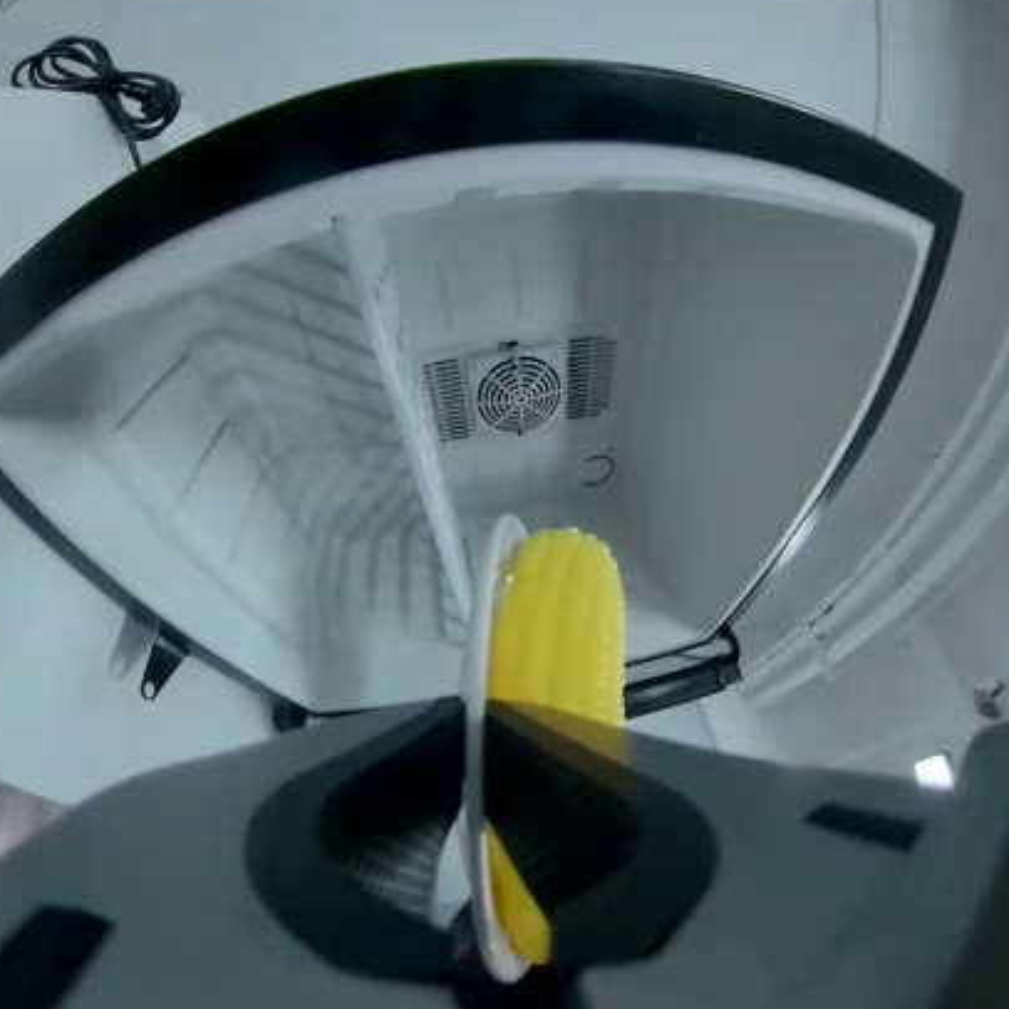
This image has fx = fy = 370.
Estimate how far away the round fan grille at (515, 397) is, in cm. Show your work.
Actual size ≈ 7.9 cm
Edge pixels: (489, 424), (548, 364)
Size in pixels = √((548 - 489)² + (424 - 364)²) = 84 px
Depth = focal length · actual size / size in pixels = 370 · 7.9 / 84 = 34.8 cm
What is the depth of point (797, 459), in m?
0.19
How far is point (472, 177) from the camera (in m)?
0.07
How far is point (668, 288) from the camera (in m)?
0.26
